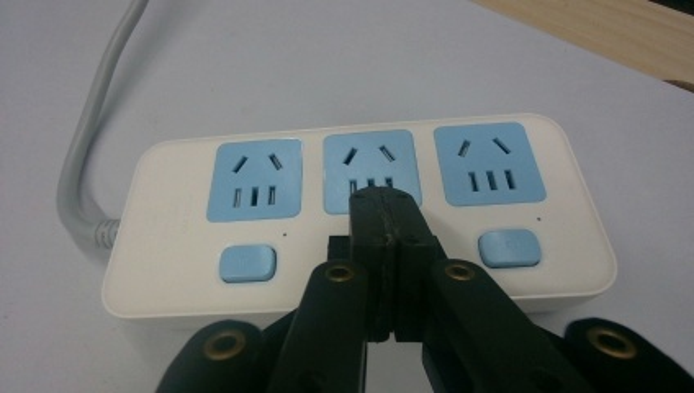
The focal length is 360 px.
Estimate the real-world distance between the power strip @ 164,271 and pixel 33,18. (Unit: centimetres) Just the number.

24.8

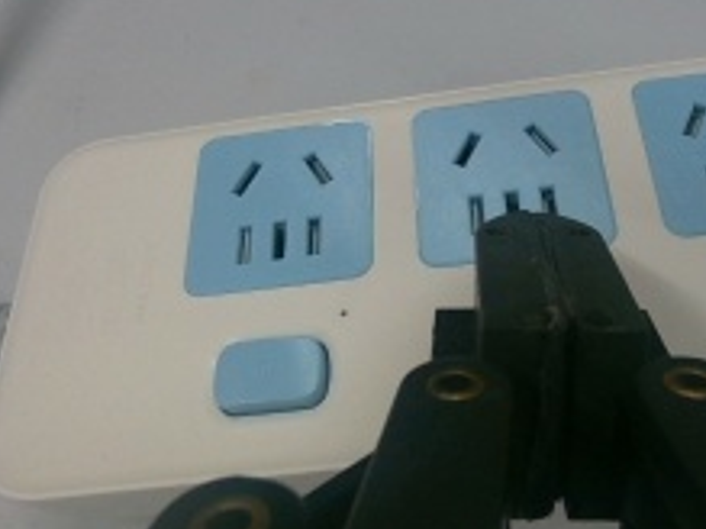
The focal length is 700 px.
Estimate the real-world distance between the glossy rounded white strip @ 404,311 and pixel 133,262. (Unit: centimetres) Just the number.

5.1

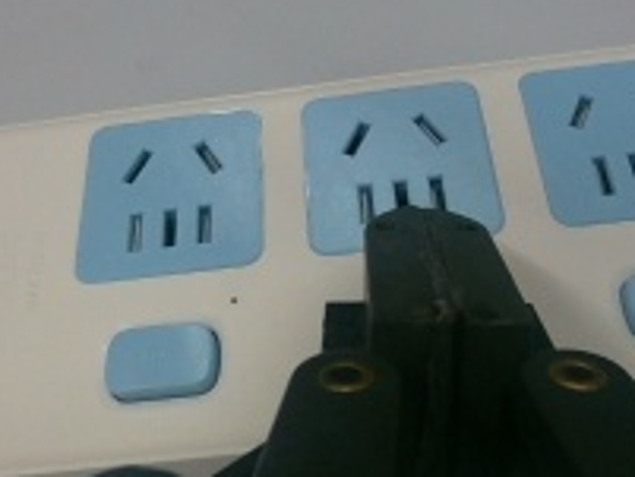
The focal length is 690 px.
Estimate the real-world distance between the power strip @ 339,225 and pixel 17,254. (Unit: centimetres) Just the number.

5.9

